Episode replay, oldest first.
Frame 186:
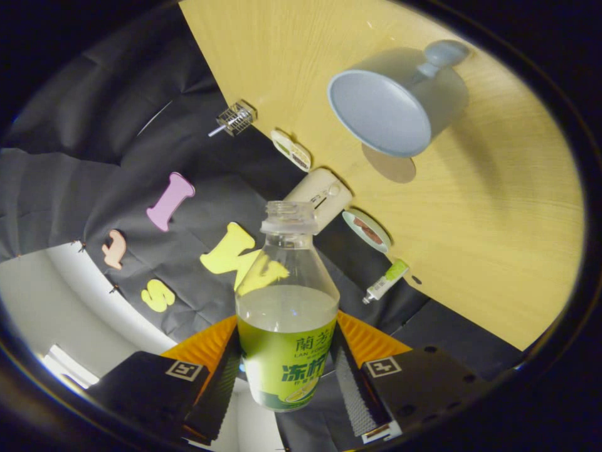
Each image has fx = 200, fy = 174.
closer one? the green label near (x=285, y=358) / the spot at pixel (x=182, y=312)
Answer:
The green label near (x=285, y=358)
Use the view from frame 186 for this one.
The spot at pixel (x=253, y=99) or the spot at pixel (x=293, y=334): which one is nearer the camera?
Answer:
The spot at pixel (x=293, y=334)
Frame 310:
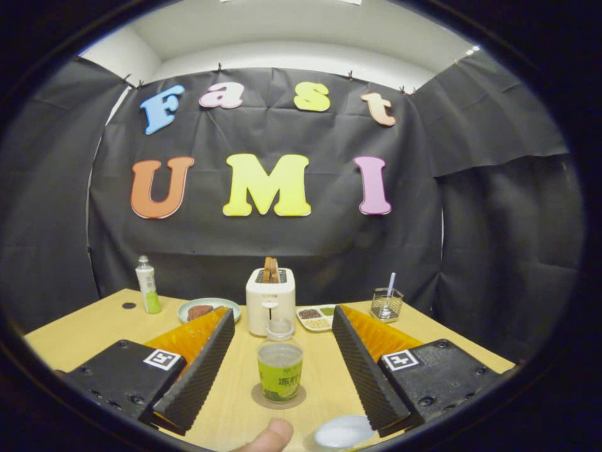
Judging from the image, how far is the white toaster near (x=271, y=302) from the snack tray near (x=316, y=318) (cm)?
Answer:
19.5 centimeters
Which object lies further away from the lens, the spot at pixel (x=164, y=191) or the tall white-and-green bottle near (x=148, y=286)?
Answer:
The spot at pixel (x=164, y=191)
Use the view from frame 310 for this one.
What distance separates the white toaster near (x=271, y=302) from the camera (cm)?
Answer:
45.1 centimeters
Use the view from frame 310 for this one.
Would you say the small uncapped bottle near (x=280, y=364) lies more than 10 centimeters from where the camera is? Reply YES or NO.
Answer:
YES
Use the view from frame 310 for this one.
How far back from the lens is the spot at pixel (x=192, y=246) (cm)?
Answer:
69.6 centimeters
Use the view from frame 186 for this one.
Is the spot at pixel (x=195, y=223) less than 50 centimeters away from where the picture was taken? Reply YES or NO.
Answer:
NO
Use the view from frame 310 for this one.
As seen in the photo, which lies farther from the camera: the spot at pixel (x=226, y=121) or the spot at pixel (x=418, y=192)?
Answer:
The spot at pixel (x=418, y=192)
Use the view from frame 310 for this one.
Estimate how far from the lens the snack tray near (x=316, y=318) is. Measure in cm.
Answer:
55.4 centimeters
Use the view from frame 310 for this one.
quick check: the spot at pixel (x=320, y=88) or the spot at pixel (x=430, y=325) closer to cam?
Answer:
The spot at pixel (x=430, y=325)
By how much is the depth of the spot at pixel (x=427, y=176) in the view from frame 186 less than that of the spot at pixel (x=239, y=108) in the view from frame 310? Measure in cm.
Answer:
51.8 centimeters
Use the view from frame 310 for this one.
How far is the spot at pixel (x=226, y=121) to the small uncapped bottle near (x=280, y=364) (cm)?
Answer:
99.6 centimeters
